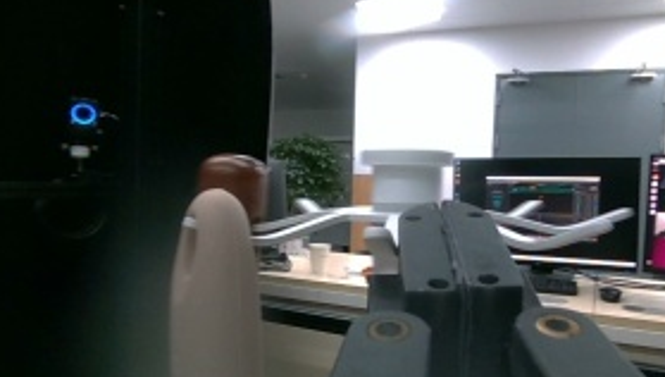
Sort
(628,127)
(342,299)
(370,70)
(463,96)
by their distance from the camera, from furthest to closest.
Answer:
(370,70) → (463,96) → (628,127) → (342,299)

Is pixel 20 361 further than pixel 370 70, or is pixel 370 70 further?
pixel 370 70

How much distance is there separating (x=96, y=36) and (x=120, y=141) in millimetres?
286

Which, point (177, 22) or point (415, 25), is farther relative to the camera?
point (415, 25)

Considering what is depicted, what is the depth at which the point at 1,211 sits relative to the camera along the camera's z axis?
1.334m

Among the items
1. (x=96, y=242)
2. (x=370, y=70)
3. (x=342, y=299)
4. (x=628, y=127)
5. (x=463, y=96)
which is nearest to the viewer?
(x=342, y=299)

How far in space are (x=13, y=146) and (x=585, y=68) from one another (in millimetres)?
3827

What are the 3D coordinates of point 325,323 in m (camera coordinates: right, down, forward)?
(-0.014, 0.320, 1.227)

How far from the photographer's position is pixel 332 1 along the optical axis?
13.333ft

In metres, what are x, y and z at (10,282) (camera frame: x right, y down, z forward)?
(-0.788, 0.235, 1.366)

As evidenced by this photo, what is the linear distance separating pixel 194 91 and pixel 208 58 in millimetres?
98

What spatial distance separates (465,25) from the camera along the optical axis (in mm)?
4313

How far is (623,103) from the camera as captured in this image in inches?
145.78

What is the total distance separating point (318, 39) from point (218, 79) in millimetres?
3676

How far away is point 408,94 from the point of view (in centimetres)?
460.8

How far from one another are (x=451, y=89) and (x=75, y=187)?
3.535 metres

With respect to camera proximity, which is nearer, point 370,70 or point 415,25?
point 415,25

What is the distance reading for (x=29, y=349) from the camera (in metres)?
1.406

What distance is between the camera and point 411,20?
4296 mm

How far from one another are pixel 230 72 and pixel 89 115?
1.326 ft

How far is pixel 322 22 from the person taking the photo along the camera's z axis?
449.4 centimetres

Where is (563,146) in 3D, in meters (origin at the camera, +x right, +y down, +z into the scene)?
(1.827, -0.333, 3.925)

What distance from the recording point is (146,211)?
58.90 inches
